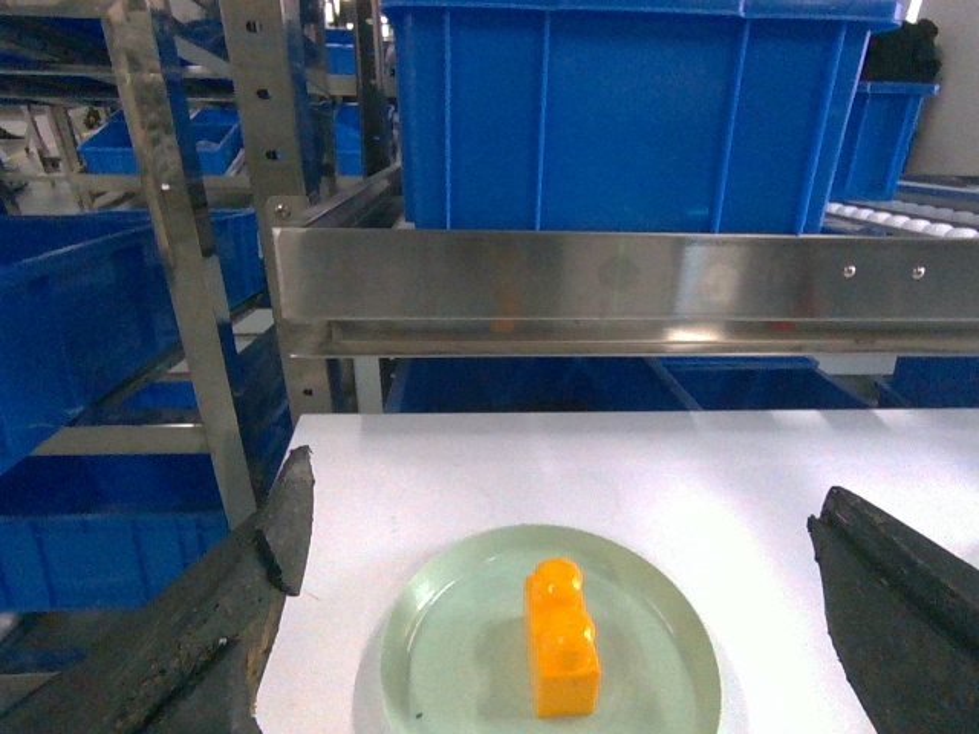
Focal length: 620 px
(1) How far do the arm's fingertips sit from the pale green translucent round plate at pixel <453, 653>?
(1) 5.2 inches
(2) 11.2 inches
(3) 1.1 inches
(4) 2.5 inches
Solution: (2)
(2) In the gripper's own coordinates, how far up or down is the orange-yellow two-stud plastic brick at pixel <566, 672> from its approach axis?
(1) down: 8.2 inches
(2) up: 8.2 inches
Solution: (1)
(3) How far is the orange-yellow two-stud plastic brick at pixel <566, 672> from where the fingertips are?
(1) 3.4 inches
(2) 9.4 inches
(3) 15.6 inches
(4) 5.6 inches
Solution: (2)
